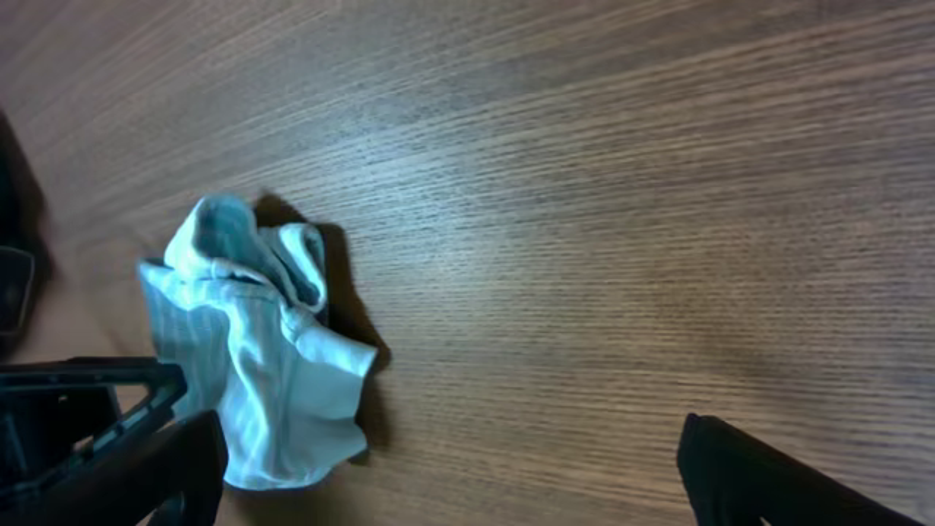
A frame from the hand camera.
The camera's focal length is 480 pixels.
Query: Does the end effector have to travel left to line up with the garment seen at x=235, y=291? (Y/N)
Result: Y
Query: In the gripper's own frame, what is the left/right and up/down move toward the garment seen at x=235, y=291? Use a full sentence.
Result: Aligning the claw with the garment seen at x=235, y=291 in the end effector's frame takes 10.4 cm left and 3.0 cm down.
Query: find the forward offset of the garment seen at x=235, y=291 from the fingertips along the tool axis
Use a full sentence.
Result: Only counting the approach direction, the garment seen at x=235, y=291 is forward of the fingertip plane by 11.7 cm.
